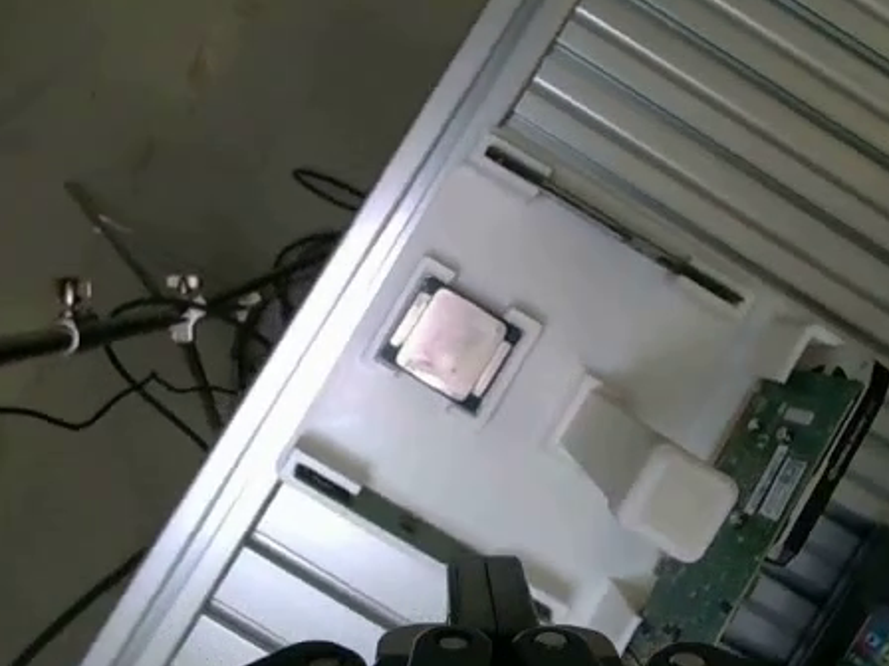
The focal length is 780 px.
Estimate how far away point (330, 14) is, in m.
1.232
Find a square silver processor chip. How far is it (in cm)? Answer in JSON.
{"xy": [453, 345], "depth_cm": 35.8}
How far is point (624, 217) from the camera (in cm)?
37.3
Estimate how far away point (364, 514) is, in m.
0.347
